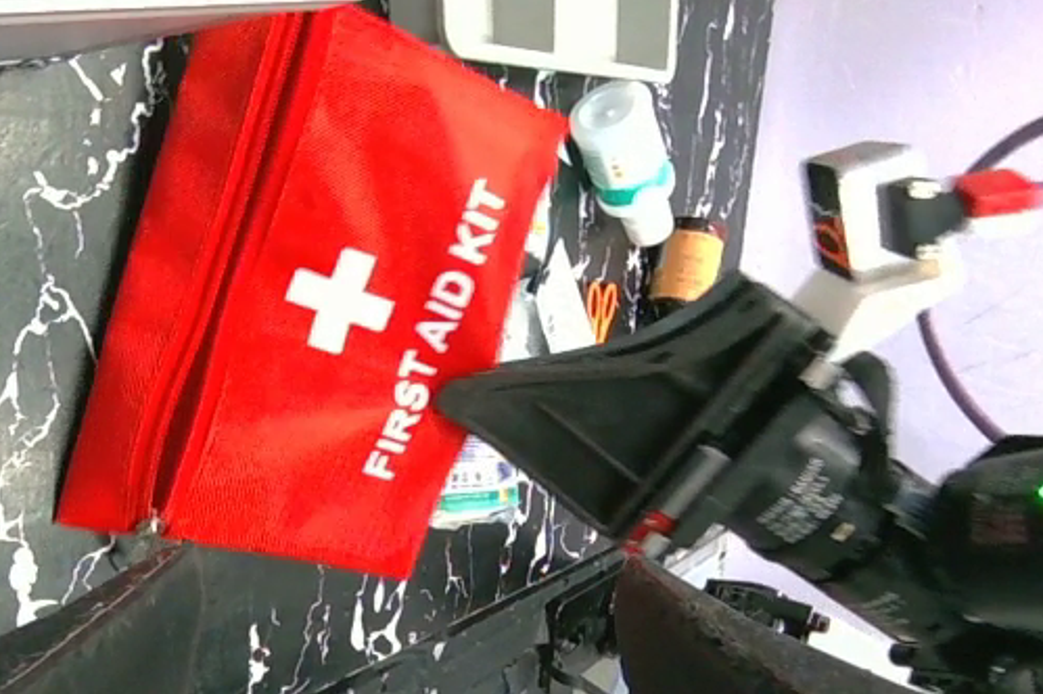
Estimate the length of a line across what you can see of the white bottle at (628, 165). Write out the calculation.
Real span ≈ 4.2 cm
Edges: (593, 177), (666, 153)
Span in pixels = √((666 - 593)² + (177 - 153)²) = 77 px
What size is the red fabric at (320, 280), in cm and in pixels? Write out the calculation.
Real span ≈ 17.6 cm
Edges: (239, 549), (396, 31)
Span in pixels = √((396 - 239)² + (549 - 31)²) = 541 px
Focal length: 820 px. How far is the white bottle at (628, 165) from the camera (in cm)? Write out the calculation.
Distance from the camera = focal length · real span / span in pixels = 820 · 4.2 / 77 = 44.7 cm
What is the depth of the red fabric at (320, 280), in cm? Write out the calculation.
Distance from the camera = focal length · real span / span in pixels = 820 · 17.6 / 541 = 26.7 cm
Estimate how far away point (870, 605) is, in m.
0.298
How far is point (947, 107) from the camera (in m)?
0.683
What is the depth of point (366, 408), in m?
0.293
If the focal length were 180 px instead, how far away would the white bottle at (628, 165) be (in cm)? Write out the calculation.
Distance from the camera = focal length · real span / span in pixels = 180 · 4.2 / 77 = 9.8 cm
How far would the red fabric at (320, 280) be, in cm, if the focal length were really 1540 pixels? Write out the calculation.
Distance from the camera = focal length · real span / span in pixels = 1540 · 17.6 / 541 = 50.1 cm
